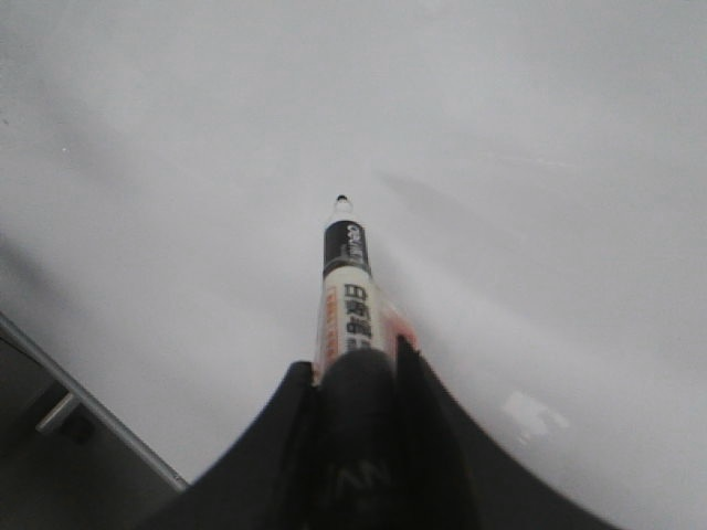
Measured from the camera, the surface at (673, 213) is 0.182 metres away.
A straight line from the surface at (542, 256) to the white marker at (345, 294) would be 0.104 metres long.
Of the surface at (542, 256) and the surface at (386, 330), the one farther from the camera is the surface at (542, 256).
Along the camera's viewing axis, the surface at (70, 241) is 0.423 metres out.
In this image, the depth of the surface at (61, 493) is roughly 1.175 metres.
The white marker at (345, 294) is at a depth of 0.141 metres.
